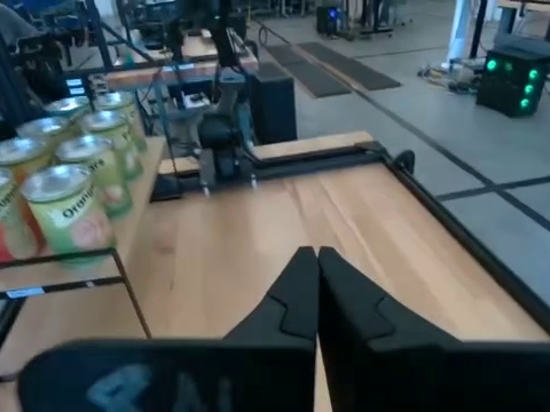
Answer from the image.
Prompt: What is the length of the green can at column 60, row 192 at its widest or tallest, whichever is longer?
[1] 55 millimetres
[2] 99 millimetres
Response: 2

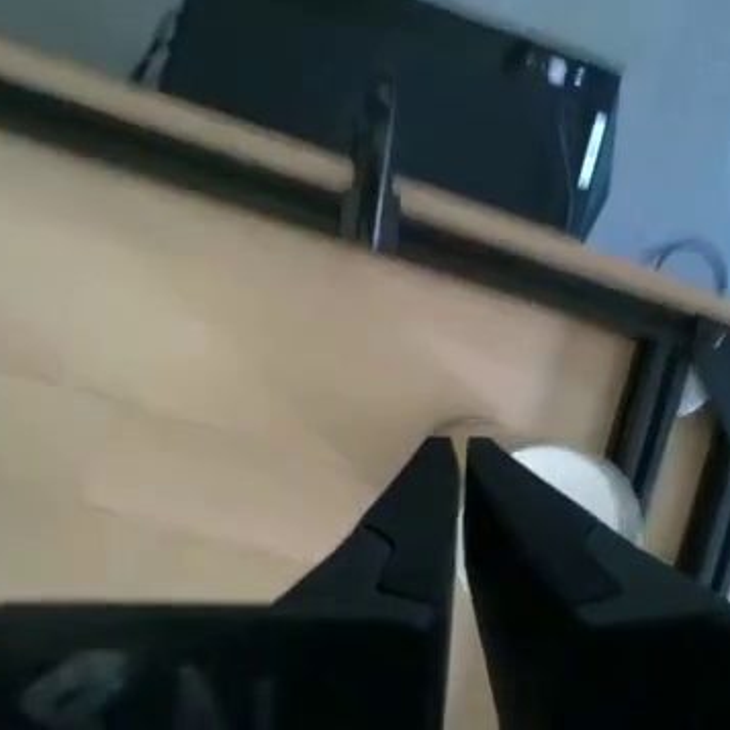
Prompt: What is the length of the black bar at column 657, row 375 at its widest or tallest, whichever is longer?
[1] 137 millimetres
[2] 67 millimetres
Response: 2

